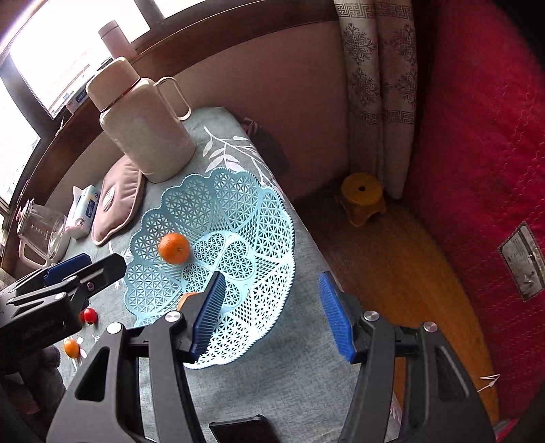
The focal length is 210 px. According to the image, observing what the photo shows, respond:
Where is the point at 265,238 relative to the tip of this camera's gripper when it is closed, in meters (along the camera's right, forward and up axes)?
(-0.007, 0.098, 0.021)

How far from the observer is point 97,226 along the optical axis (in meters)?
0.330

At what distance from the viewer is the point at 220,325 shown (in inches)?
7.99

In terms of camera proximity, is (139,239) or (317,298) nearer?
(317,298)

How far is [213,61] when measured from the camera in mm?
427

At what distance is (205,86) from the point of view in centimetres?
47.5

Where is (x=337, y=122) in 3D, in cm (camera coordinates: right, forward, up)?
(27.2, 75.5, 41.3)

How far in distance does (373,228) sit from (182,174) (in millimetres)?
868

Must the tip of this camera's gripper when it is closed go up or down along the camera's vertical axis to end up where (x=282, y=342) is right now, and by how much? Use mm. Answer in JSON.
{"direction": "down", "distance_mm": 78}

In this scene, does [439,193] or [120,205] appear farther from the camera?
[439,193]

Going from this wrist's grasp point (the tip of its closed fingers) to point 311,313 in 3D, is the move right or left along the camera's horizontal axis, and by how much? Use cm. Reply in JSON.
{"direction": "right", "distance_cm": 3.9}

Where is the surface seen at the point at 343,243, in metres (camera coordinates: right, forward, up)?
(0.338, 0.929, -0.089)

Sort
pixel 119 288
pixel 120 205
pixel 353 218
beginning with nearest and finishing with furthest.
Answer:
pixel 119 288, pixel 120 205, pixel 353 218

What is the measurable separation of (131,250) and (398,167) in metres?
0.926

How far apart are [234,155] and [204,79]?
1.109ft

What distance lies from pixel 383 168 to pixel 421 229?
1.192ft

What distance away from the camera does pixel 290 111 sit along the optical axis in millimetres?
647

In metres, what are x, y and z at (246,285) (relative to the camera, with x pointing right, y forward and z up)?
(-0.026, 0.222, -0.068)

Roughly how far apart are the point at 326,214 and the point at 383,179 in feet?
1.098

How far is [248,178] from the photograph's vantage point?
0.223 metres

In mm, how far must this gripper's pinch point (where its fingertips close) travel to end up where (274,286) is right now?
67

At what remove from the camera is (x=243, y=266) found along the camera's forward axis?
9.19 inches

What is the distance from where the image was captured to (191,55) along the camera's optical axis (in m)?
0.389

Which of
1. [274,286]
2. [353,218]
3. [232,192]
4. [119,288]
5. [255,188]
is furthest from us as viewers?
[353,218]

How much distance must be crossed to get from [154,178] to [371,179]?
2.927ft

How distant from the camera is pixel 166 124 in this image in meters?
0.298

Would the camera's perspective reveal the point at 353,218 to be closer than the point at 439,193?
No
